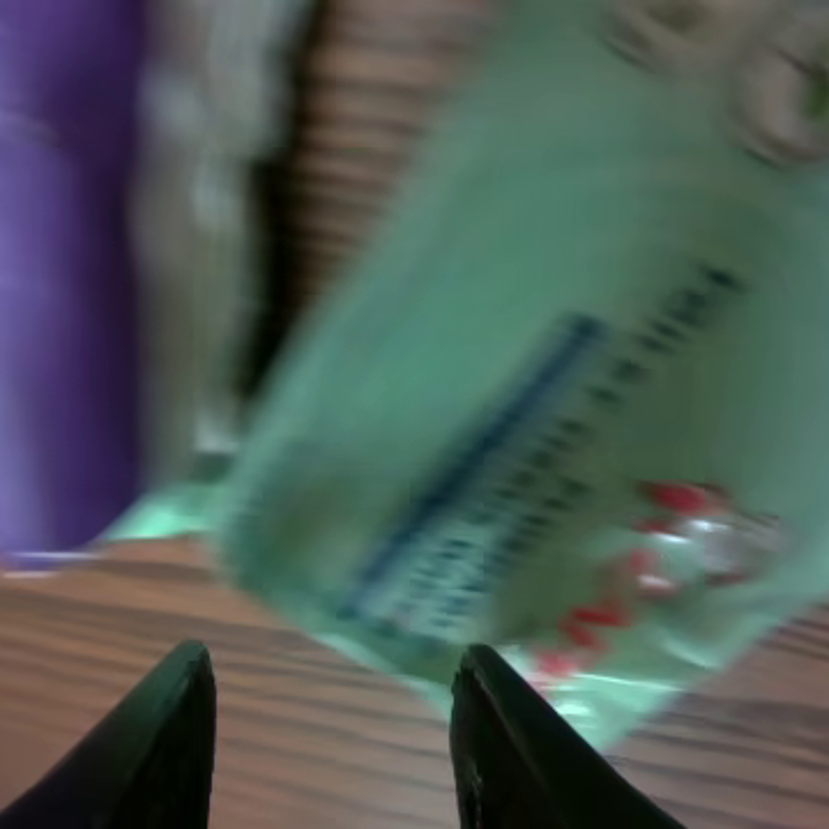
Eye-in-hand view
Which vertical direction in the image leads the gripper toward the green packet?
Up
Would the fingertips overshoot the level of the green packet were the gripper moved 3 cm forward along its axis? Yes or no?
Yes
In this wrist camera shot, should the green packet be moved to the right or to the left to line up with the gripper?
Left
